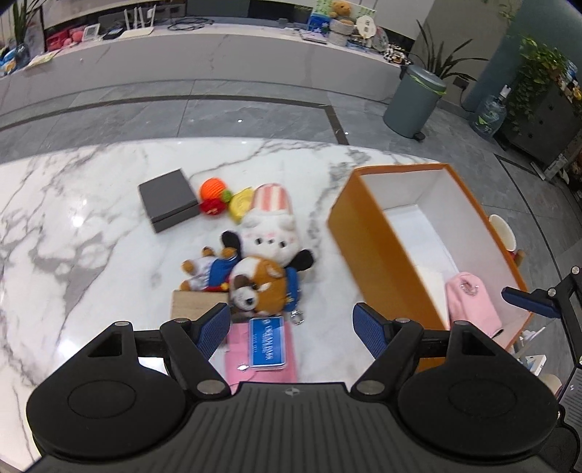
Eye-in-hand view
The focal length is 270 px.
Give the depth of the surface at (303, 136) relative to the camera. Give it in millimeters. approximately 1178mm
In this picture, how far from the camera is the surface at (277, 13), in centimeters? approximately 122.2cm
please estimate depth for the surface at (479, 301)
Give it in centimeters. approximately 35.2cm
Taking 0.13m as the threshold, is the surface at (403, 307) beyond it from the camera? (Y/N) Y
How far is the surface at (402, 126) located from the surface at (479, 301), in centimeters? approximately 131.4cm
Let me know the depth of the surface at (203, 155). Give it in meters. approximately 0.439m
